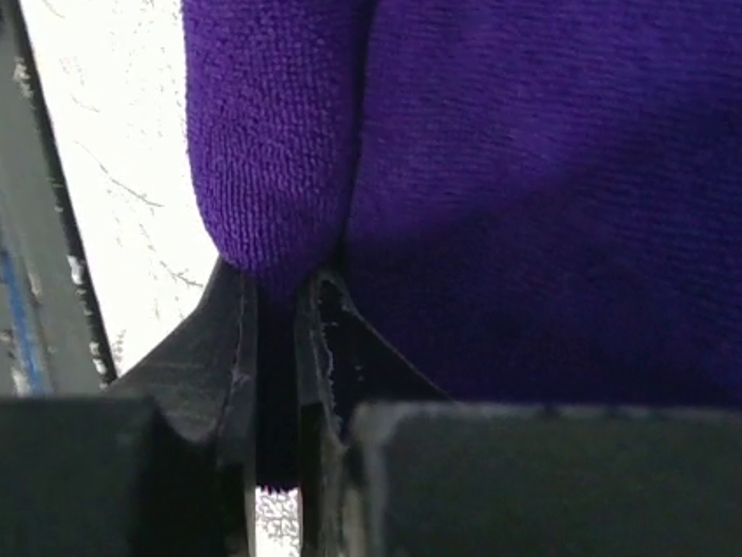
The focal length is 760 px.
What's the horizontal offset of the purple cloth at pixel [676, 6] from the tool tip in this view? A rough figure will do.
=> right 2 inches
